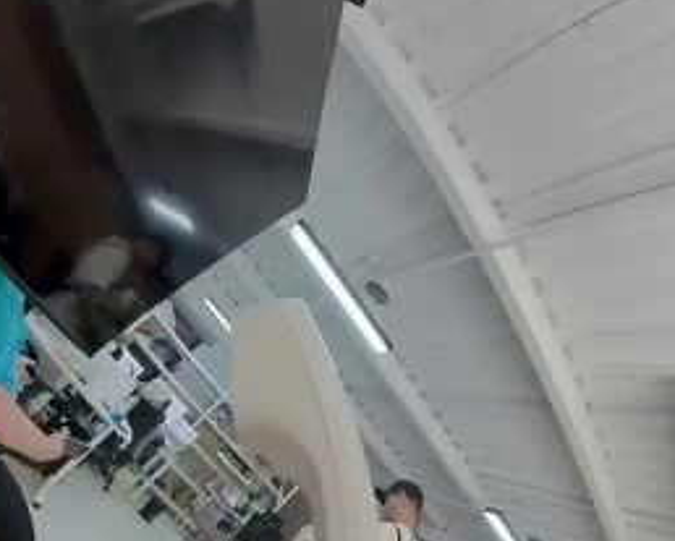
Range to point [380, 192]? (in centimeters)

The range from the camera to point [380, 192] is 277 centimeters.

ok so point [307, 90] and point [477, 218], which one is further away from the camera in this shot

In this photo, of point [307, 90] and point [477, 218], the more distant one is point [477, 218].

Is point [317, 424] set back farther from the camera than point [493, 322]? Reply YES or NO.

NO

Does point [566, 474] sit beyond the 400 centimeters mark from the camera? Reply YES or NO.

NO

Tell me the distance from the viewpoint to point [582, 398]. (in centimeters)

The camera's distance to point [582, 398] comes out to 227 centimeters.

